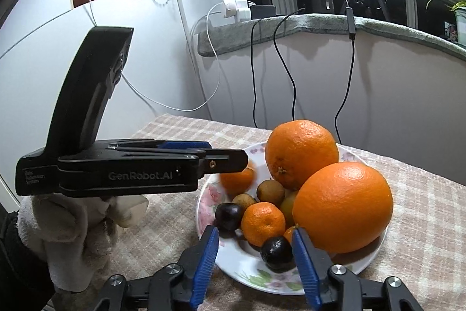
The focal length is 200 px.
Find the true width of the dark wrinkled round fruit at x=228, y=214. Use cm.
around 2.3 centimetres

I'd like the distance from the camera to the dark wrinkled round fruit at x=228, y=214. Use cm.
around 16.3 centimetres

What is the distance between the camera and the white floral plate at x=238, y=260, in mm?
around 144 millimetres

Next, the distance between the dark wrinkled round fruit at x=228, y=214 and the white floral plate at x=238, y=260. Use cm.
around 4.0 centimetres

